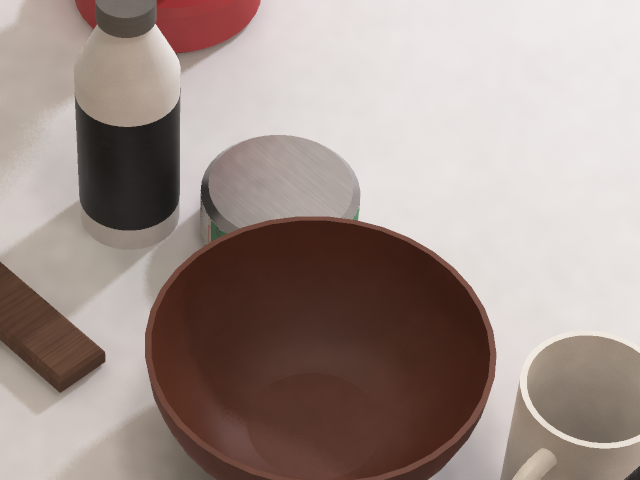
Where along the depth axis is the bowl at x=319, y=354, counting from the camera? Use m. Roughly is fine.

The depth is 1.07 m.

Where along the depth axis is the bottle at x=128, y=127, counting from the camera? Use m. Roughly is fine.

The depth is 1.05 m.

Where along the depth axis is the spot at x=87, y=22, counting from the camera? Use m. Roughly is fine.

The depth is 1.23 m.

Where along the depth axis is the spot at x=179, y=396, counting from the camera? Use m. Roughly is fine.

The depth is 1.02 m.

Where along the depth axis is the spot at x=148, y=203, counting from the camera? Use m. Roughly is fine.

The depth is 1.09 m.

Where along the depth axis is the spot at x=368, y=422, counting from the camera? Use m. Roughly is fine.

The depth is 1.04 m.

Estimate the camera's range to the spot at x=319, y=168. Use m. Roughly is fine.

Roughly 1.12 m.

From the camera, how far is the spot at x=146, y=80? Use m. Roughly is fine.

The depth is 1.04 m.

